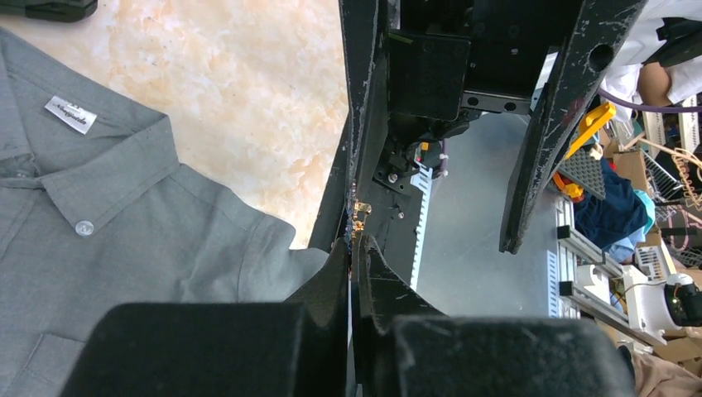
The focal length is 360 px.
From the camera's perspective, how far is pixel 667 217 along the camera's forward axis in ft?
9.081

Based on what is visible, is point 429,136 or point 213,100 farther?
point 429,136

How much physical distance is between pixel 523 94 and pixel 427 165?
0.390m

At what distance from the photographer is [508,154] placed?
0.734 metres

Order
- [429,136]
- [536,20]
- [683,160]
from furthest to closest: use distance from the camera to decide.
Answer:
[683,160] > [429,136] > [536,20]

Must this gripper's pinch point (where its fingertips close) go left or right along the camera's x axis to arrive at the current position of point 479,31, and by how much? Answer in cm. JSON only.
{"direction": "right", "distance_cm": 5.7}

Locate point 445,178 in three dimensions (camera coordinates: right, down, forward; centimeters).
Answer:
(14.6, -3.3, 58.7)

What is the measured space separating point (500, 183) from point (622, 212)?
527mm

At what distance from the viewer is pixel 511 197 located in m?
0.149

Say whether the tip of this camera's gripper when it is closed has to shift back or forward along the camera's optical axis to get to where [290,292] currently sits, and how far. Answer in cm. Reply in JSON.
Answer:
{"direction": "forward", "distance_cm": 19.6}

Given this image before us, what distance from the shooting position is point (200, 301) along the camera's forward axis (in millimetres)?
306

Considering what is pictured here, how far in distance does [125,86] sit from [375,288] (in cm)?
35.4

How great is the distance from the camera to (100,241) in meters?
0.284

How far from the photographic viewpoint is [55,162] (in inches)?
11.02

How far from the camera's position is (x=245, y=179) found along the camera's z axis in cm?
38.4

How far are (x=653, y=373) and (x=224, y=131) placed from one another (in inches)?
43.20

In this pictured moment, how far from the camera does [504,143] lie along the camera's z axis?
735 mm

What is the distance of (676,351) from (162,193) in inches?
115.27

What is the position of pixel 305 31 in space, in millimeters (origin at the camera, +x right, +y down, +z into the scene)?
(-71, -231, 490)

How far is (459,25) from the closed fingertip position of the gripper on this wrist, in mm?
115

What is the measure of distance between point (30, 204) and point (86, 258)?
56mm

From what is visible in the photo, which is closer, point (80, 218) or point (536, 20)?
point (536, 20)

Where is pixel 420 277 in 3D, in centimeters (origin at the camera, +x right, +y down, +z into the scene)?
(8.8, 10.9, 49.5)

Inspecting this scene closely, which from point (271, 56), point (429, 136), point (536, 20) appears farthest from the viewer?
point (429, 136)

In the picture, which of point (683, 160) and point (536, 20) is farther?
point (683, 160)

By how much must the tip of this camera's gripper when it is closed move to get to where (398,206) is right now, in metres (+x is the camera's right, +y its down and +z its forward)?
(0.058, -0.008, 0.349)

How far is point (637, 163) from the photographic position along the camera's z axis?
1112mm
